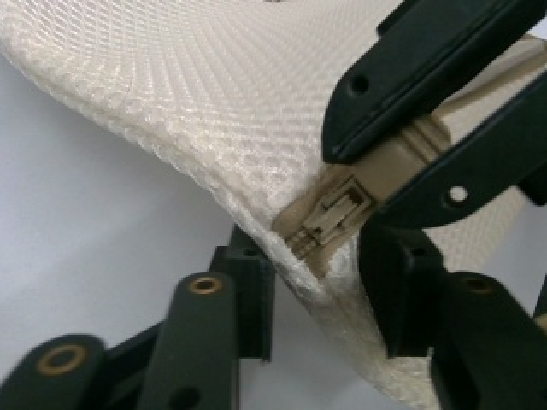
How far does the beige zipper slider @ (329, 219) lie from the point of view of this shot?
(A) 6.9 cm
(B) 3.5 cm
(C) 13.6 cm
A
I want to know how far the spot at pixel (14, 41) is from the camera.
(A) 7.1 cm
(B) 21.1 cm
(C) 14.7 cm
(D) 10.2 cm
D
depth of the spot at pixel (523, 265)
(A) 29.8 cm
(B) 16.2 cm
B
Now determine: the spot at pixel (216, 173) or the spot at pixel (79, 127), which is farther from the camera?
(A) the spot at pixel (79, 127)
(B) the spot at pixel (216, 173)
A
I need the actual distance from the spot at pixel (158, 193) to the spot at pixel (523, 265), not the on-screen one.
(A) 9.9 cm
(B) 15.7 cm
B
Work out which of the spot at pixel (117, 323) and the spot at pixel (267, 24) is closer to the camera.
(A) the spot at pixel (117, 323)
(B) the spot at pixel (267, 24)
A
